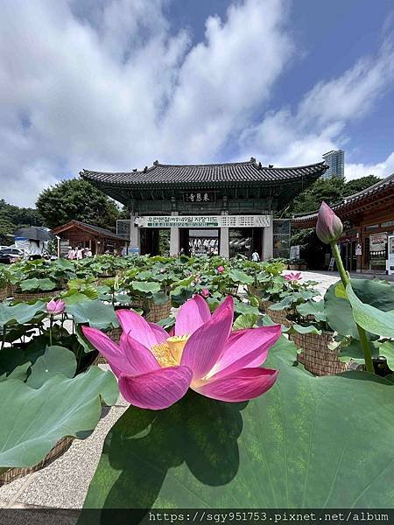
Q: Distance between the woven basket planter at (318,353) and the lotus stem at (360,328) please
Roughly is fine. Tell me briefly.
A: Around 2.4 metres, point to point.
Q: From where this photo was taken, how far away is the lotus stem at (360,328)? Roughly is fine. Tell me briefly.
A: Maybe 1.1 metres.
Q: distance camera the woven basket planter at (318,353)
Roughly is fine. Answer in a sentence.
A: The depth is 3.3 metres.
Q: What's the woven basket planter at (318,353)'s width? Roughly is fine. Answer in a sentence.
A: That'd be about 0.5 metres.
